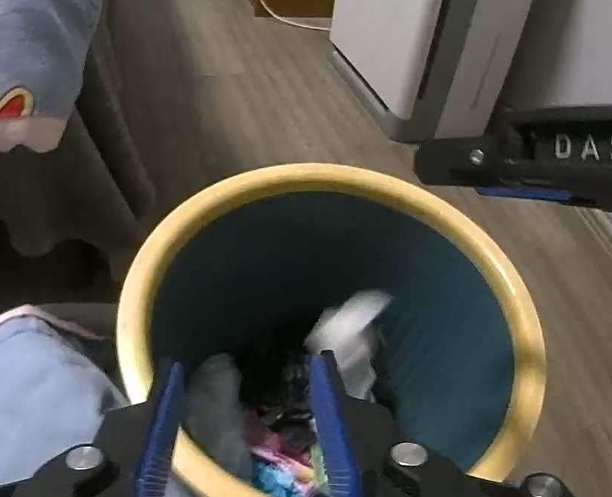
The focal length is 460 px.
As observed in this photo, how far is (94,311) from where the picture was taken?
364 mm

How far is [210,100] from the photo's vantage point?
34.58 inches

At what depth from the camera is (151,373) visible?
0.726 feet

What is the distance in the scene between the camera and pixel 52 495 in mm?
59

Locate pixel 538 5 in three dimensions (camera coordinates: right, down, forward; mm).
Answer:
(472, -472, 736)

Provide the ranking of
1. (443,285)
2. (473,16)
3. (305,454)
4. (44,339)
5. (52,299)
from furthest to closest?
(473,16), (52,299), (305,454), (443,285), (44,339)

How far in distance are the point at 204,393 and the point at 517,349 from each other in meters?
0.241

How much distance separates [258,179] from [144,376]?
16.5cm

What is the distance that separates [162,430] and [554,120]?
0.384 ft

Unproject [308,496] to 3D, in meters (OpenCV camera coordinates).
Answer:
(0.007, 0.215, 0.361)

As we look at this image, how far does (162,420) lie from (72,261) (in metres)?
0.549

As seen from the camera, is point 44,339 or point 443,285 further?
point 443,285

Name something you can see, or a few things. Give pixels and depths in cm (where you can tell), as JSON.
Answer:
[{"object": "trash bin", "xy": [523, 316], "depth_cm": 28.0}, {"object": "crumpled clear plastic bag", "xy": [216, 398]}, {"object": "white tissue", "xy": [350, 331], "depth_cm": 39.1}]

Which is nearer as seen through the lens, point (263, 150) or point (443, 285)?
point (443, 285)

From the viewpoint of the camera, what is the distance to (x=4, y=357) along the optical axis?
0.229 metres

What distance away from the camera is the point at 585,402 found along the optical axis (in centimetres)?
54.4

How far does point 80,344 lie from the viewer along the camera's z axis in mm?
303

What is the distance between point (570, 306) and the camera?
65.5cm
